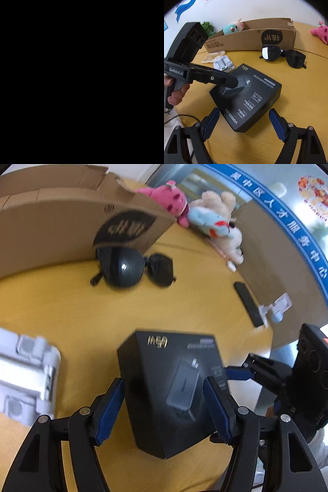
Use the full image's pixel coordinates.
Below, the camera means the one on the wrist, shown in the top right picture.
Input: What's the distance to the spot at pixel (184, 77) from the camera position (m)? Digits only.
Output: 0.081
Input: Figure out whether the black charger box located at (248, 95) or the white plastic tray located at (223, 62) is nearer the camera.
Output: black charger box
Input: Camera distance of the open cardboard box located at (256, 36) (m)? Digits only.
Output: 0.210
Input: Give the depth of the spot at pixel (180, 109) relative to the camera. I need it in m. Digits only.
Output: 0.203
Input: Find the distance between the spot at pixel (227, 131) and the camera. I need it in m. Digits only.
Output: 0.125
